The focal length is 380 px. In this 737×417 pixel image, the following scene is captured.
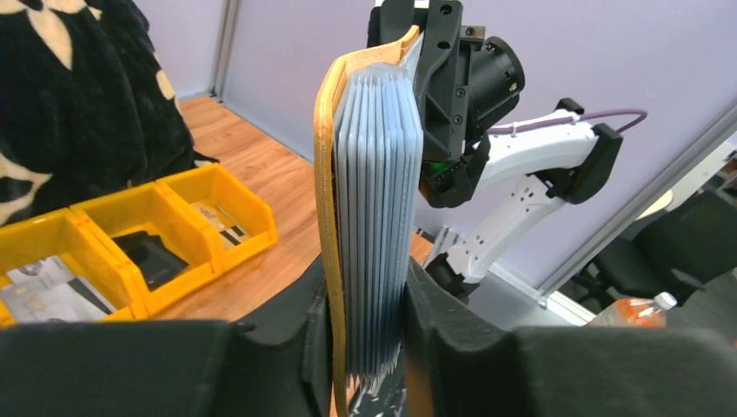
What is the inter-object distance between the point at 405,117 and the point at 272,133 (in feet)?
3.35

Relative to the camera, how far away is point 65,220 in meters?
0.49

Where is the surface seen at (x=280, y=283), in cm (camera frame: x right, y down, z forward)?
(-16.2, 12.2, 64.2)

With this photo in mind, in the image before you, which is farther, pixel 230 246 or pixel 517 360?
pixel 230 246

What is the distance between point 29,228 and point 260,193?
38.3cm

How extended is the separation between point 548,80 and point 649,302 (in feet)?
1.65

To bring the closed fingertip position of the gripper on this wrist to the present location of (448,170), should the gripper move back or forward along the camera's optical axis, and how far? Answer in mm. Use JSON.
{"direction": "forward", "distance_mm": 205}

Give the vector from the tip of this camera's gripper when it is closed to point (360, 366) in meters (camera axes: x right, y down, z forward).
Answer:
(-0.004, 0.028, -0.037)

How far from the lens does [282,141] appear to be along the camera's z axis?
3.424ft

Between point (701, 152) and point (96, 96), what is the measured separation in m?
0.99

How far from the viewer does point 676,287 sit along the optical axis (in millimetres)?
2026

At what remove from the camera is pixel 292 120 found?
100.2 centimetres

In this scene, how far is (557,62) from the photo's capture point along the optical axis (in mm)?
710

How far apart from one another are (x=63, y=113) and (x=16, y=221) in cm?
14.2

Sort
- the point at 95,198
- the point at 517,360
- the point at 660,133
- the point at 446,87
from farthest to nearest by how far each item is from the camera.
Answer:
the point at 660,133 → the point at 95,198 → the point at 446,87 → the point at 517,360

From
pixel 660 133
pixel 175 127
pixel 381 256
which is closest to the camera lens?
pixel 381 256

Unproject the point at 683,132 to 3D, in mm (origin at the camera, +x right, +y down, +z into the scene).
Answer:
(568, -147, 682)

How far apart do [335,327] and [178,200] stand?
56.9 cm

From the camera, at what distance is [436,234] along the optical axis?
1.00 metres

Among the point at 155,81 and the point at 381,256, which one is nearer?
the point at 381,256

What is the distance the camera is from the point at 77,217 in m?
0.49

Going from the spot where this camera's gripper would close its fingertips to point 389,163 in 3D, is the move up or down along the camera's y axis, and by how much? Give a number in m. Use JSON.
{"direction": "up", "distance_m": 0.029}

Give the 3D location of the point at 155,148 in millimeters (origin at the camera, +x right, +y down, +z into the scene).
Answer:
(-357, -104, 604)

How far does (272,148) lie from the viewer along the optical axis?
3.037 ft

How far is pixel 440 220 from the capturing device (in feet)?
3.21

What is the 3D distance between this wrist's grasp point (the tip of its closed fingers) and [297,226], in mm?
630

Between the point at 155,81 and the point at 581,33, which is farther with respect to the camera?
the point at 581,33
